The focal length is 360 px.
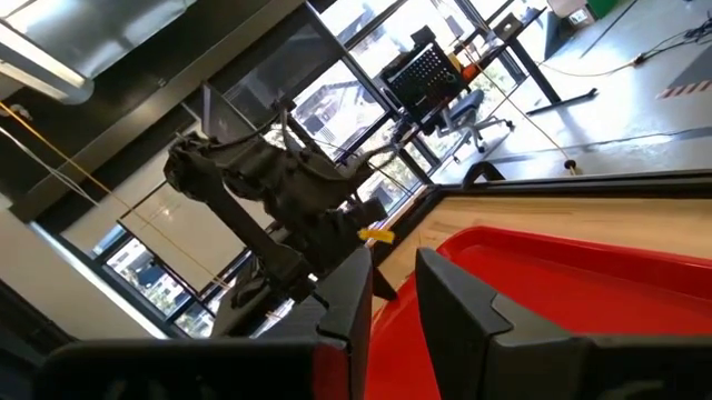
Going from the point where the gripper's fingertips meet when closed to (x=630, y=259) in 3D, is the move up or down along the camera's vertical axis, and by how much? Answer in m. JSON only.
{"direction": "down", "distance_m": 0.033}

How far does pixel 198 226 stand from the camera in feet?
10.07

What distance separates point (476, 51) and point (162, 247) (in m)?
3.10

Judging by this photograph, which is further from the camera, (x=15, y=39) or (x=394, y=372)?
(x=15, y=39)

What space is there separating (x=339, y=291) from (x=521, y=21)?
10.403 ft

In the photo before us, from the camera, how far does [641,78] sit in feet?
8.10

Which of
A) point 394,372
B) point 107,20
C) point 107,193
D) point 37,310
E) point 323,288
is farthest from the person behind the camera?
point 107,193

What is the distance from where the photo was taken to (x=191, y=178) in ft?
2.00

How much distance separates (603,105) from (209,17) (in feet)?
10.61

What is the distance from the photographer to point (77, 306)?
2722 mm

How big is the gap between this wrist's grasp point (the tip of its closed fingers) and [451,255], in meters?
0.48

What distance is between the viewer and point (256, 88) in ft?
10.89

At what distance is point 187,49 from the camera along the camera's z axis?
3096 mm

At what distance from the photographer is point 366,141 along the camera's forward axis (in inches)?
140.55

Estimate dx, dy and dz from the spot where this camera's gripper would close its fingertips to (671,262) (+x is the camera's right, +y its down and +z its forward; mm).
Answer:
(229, 30, 170)

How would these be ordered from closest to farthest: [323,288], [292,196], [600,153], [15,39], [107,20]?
[323,288]
[292,196]
[15,39]
[600,153]
[107,20]

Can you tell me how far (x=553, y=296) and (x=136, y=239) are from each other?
11.052 ft

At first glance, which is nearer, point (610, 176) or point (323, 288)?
point (323, 288)

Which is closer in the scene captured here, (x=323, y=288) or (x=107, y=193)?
(x=323, y=288)

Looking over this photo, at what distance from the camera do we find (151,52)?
9.917 feet

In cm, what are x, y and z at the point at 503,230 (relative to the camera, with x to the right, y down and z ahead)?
(18.7, 4.1, 48.2)

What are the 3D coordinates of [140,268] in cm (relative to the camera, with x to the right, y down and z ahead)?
(-186.5, 57.4, 303.0)

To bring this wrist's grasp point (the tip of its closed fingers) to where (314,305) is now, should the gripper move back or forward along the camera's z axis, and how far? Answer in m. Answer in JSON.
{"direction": "back", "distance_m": 0.040}

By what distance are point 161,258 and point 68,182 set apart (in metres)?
0.92

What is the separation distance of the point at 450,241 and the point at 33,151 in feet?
11.59

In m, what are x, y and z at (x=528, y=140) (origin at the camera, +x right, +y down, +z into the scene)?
(1.394, -0.500, 3.036)

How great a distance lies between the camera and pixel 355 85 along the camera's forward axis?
3.54 meters
